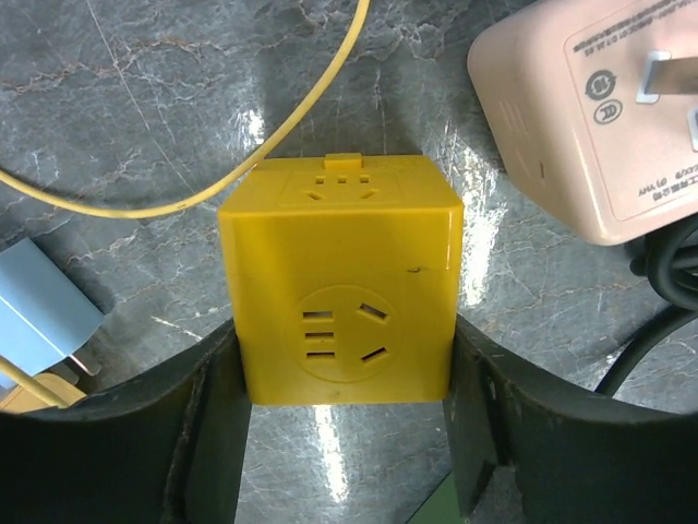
Q: how far is the yellow cube plug adapter at column 345, row 284 from the pink adapter at column 600, row 108 in real life
In centimetres, please.
A: 6.7
Q: Which is nearer to us in this shot, the yellow cube plug adapter at column 345, row 284 or point column 79, row 88?
A: yellow cube plug adapter at column 345, row 284
Q: Estimate how far point column 79, row 88 lies from the blue plug at column 38, row 300 in the physical scene. In centimetres, please.
A: 7.5
